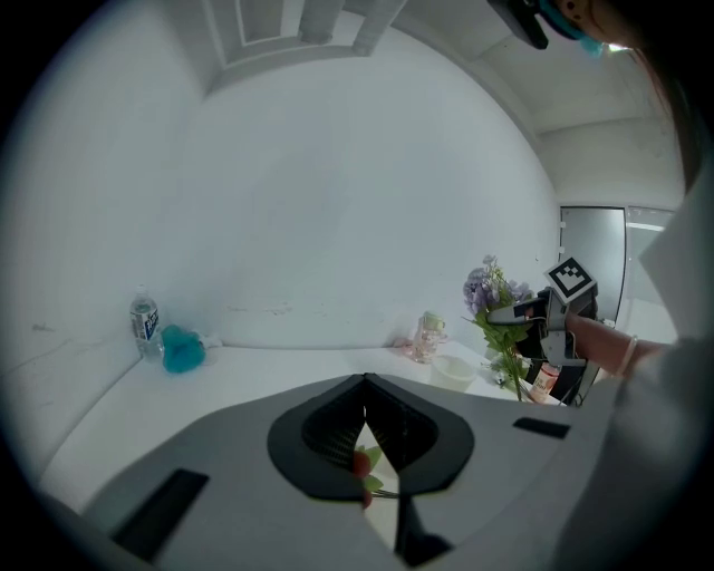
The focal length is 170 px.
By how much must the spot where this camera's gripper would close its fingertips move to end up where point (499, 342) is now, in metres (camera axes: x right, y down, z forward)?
(0.245, 0.047, 0.137)

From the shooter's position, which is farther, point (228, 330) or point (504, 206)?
point (504, 206)

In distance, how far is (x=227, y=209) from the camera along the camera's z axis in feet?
1.23

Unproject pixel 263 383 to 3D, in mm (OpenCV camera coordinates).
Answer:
(-231, 230, 342)

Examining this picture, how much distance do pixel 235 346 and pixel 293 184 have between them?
527mm

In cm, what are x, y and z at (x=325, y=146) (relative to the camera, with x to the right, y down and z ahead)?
(-10.8, -44.1, 42.8)

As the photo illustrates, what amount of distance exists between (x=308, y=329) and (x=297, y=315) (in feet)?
0.20

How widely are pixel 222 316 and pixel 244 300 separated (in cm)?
9.1

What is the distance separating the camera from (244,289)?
439 millimetres

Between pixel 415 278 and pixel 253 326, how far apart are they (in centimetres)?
59.0

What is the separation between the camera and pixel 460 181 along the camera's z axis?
0.62 metres

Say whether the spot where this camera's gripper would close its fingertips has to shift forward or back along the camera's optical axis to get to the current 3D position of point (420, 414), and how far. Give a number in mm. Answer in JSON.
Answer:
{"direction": "back", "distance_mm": 50}

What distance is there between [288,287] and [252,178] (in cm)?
33.7

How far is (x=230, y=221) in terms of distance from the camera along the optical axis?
38.7cm

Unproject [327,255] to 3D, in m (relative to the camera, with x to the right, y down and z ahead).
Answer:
(-0.099, -0.098, 0.504)

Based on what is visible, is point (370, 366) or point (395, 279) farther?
point (395, 279)

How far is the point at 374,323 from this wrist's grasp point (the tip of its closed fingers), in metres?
0.51

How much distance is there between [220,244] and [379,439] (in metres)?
0.55

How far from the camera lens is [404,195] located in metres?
0.55

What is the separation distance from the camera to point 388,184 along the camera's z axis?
0.52 meters

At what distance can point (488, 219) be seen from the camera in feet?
2.40

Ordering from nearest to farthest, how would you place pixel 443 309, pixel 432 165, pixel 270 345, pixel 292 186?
1. pixel 292 186
2. pixel 270 345
3. pixel 432 165
4. pixel 443 309

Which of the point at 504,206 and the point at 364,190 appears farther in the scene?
the point at 504,206

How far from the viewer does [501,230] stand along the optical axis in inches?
31.30

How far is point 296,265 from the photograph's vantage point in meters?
0.48

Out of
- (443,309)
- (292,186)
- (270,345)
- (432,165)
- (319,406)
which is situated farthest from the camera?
(443,309)

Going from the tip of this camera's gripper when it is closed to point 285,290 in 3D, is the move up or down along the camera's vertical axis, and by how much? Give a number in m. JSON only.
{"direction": "up", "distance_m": 0.046}
